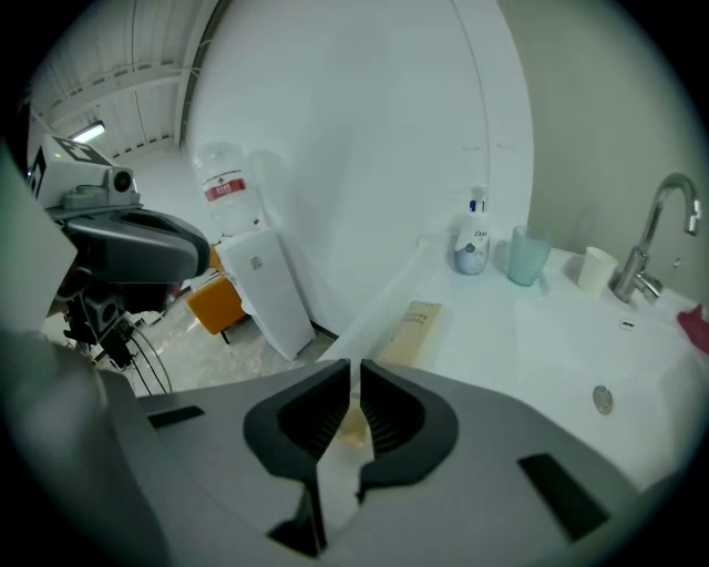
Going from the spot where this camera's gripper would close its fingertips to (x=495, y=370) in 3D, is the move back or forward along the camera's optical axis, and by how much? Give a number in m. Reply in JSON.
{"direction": "forward", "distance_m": 0.039}

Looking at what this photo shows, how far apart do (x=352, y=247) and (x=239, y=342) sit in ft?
4.60

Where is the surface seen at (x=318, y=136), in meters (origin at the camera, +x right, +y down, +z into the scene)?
(-0.120, -0.460, 0.434)

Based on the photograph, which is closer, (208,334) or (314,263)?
(314,263)

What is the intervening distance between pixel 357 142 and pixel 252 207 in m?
0.64

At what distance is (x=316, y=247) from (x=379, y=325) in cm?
57.9

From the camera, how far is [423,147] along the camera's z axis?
307mm

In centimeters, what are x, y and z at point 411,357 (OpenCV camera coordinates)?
(6.4, 8.9, 17.9)

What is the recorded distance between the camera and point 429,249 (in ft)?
1.25

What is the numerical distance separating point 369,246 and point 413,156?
0.30m

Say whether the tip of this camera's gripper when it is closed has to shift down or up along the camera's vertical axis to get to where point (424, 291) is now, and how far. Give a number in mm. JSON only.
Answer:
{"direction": "up", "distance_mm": 32}

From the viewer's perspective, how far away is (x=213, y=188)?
0.57 metres

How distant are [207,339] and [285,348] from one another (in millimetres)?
1136

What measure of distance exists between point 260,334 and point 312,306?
69.9 centimetres

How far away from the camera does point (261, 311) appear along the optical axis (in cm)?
84.4

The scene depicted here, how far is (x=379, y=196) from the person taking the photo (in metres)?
0.44

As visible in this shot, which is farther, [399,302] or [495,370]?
[399,302]

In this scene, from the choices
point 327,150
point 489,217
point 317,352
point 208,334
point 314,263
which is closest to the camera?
point 489,217

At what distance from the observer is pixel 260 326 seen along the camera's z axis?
0.99m

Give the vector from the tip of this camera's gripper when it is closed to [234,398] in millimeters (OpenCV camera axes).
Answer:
(-42, -5, -56)

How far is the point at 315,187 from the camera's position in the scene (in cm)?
55.5

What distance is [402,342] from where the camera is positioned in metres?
0.20

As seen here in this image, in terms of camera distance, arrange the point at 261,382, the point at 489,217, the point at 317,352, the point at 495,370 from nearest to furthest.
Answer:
1. the point at 261,382
2. the point at 495,370
3. the point at 489,217
4. the point at 317,352

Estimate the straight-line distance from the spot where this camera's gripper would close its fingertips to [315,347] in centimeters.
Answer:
115.8

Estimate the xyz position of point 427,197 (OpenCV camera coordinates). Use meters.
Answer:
(0.173, -0.201, 0.365)

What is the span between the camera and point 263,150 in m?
0.61

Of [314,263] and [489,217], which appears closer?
[489,217]
